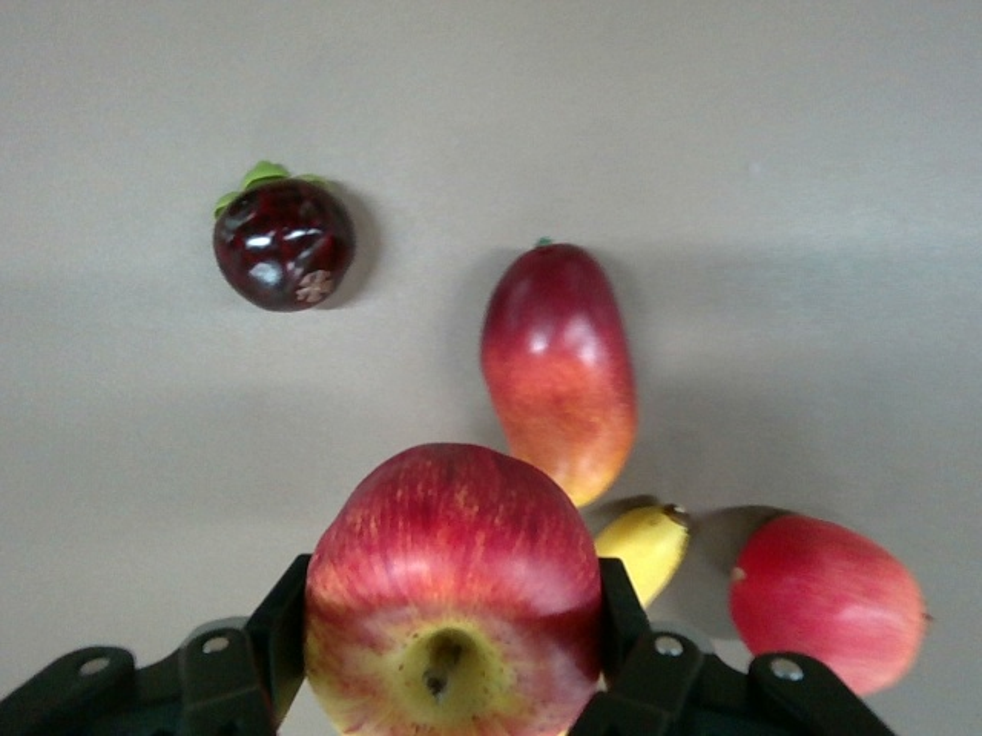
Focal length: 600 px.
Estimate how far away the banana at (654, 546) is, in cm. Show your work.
Physical span ~ 3.6 cm
Edge pixels: (625, 514), (676, 571)
Span in the image = sqrt((676 - 625)**2 + (571 - 514)**2) = 76 px
Depth = focal length * physical span / span in the image = 600 * 3.6 / 76 = 28.4 cm
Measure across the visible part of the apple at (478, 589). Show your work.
Physical span ~ 6.5 cm
Edge pixels: (306, 589), (600, 589)
Span in the image = 600 - 306 = 294 px
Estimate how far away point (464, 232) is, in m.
0.294
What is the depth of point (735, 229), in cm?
28.9
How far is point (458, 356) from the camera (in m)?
0.305
